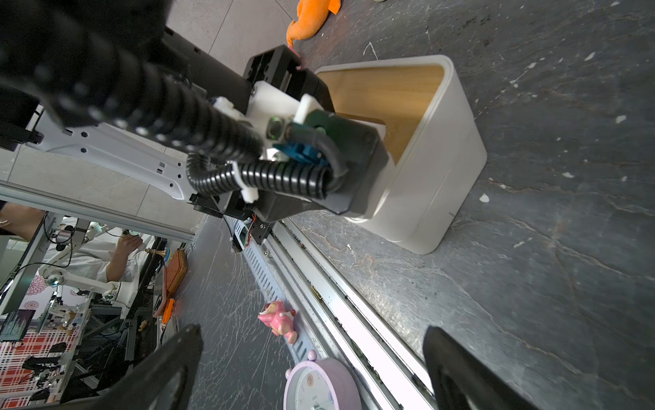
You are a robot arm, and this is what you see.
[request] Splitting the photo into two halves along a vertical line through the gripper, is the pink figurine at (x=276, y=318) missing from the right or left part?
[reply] right
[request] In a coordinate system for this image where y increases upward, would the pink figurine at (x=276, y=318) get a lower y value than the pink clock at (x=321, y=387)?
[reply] no
